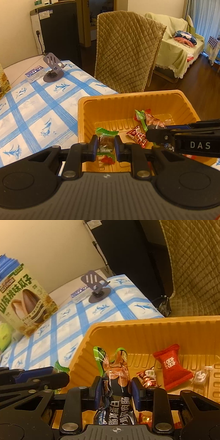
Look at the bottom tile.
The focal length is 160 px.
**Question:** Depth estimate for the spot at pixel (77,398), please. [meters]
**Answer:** 0.079

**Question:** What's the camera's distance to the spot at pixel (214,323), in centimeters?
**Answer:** 19.7

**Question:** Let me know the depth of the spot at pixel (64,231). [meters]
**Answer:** 0.977

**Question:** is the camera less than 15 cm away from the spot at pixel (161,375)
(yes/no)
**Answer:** No.

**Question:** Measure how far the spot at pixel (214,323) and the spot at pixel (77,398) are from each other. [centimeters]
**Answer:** 21.3

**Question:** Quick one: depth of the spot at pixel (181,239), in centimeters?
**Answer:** 57.7

